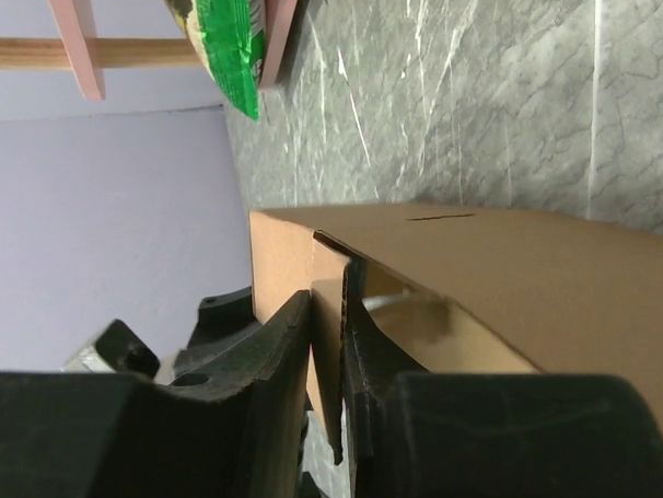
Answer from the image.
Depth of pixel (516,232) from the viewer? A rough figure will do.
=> 14cm
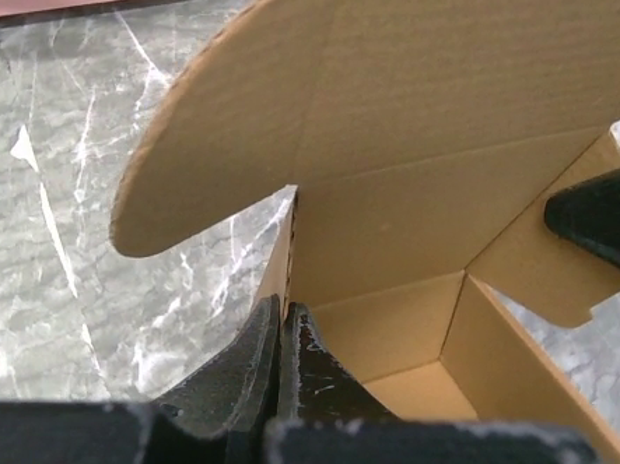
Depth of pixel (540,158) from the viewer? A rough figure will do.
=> 16cm
